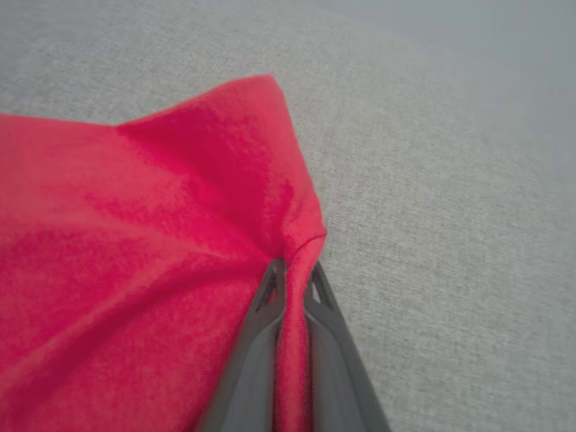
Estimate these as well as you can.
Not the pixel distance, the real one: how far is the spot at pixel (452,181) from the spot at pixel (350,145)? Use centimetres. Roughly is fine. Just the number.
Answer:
5
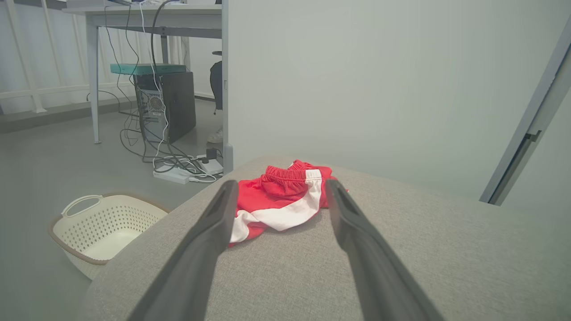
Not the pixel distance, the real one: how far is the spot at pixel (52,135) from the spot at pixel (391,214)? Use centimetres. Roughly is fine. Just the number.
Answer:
229
